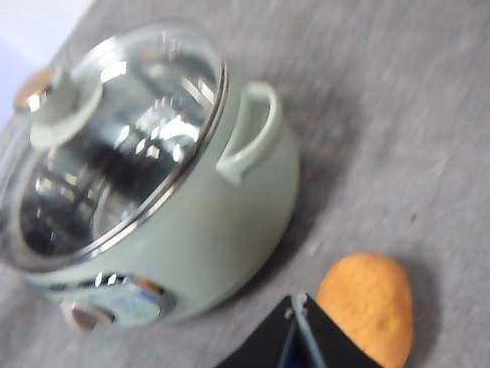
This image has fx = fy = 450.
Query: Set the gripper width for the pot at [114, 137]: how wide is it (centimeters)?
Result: Just about 21 centimeters.
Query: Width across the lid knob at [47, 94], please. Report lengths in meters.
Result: That'd be about 0.04 meters.
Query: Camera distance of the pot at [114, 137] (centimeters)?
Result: Estimated at 42 centimeters.
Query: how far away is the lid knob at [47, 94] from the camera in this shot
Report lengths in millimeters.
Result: Its depth is about 303 millimeters.
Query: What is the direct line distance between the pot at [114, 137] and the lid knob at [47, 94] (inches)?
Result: 5 inches
